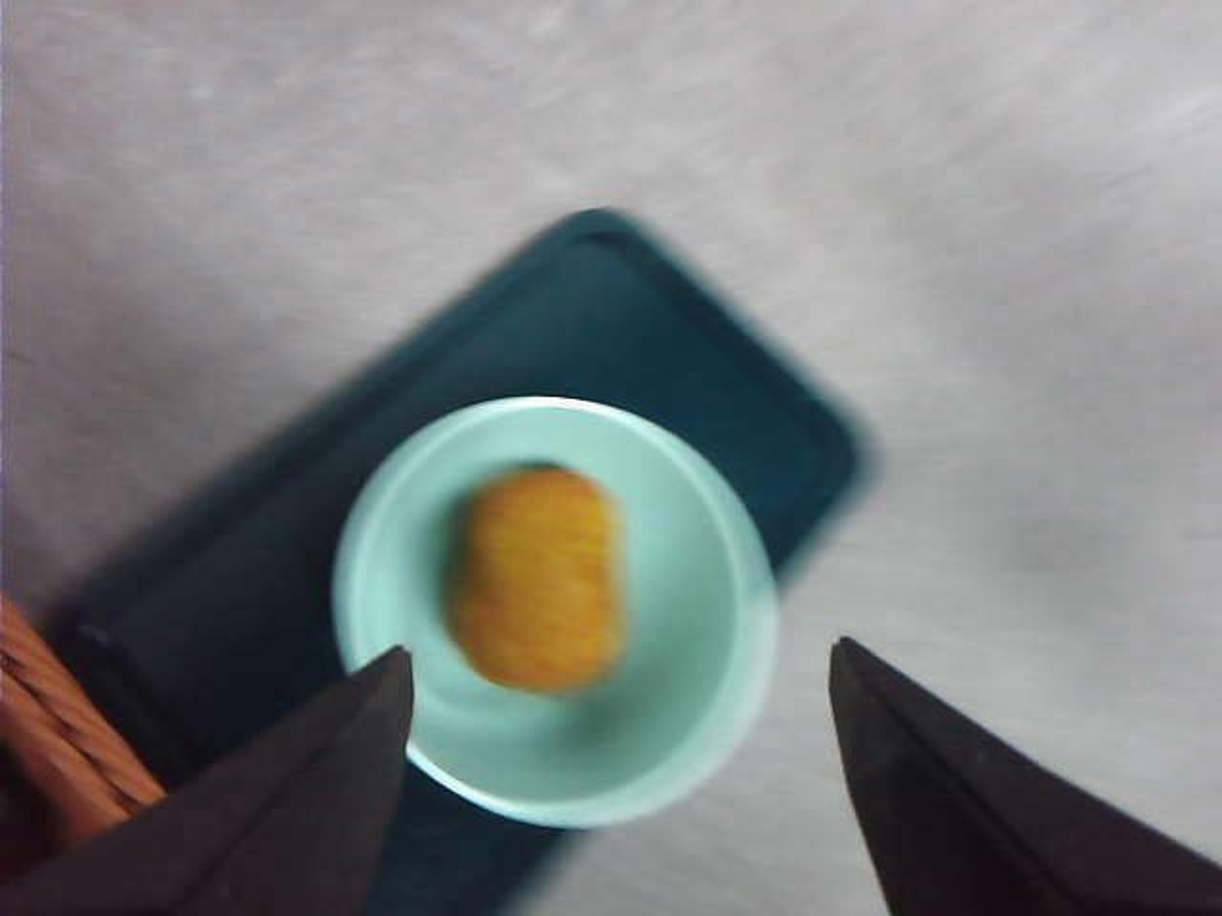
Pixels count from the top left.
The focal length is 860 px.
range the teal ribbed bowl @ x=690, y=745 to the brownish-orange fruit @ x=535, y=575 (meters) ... 0.068
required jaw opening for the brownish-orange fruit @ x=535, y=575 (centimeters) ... 5.6
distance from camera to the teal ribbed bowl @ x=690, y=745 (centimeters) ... 25.6
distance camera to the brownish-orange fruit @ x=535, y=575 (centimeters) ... 26.4
